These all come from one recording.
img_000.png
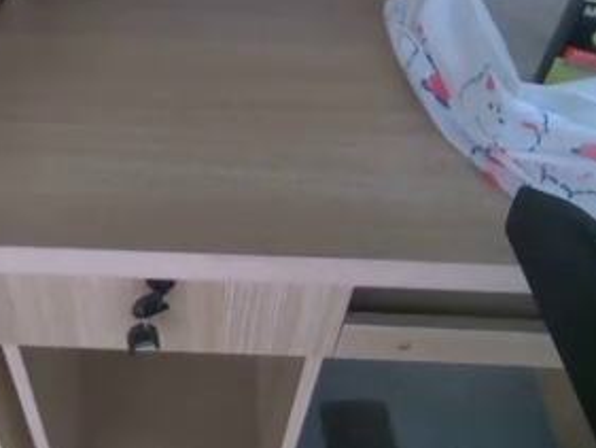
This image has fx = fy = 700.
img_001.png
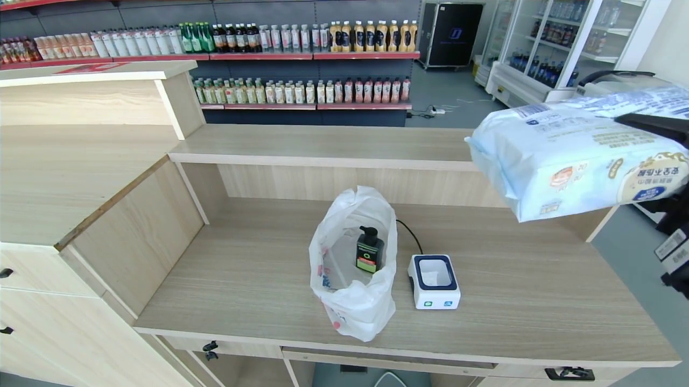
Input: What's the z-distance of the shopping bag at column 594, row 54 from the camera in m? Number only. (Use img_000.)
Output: 0.610
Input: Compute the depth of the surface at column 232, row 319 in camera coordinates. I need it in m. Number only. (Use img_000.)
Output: 0.548
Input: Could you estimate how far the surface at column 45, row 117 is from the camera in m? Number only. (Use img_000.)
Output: 0.541
